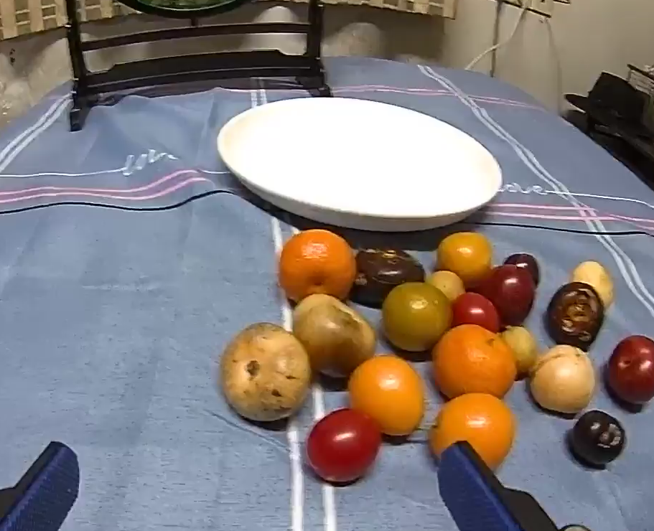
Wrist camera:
[request] Report the depth value at the empty white oval plate at pixel 358,122.
A) 68.8 cm
B) 47.7 cm
[reply] B
[request] How far away from the viewer does the spot at pixel 53,3 sit?
A) 38.9 cm
B) 59.4 cm
C) 90.7 cm
D) 25.4 cm
[reply] C
[request] How far does the spot at pixel 396,441 lie from the point of view of this shot?
A) 19.5 cm
B) 102.0 cm
C) 33.9 cm
D) 58.8 cm
[reply] A
[request] Which object, the spot at pixel 202,453 or the spot at pixel 612,165, has more distance to the camera?
A) the spot at pixel 202,453
B) the spot at pixel 612,165
[reply] B
[request] How much deeper does the spot at pixel 410,239 sit in the image than the spot at pixel 153,393?
A) 7.4 cm
B) 13.0 cm
[reply] B
[request] Straight-line distance, the empty white oval plate at pixel 358,122 to the spot at pixel 396,441?
A) 37.1 cm
B) 59.0 cm
C) 23.4 cm
[reply] A
[request] Let me know the depth of the spot at pixel 212,262.
A) 28.6 cm
B) 4.0 cm
C) 14.9 cm
D) 7.8 cm
[reply] A
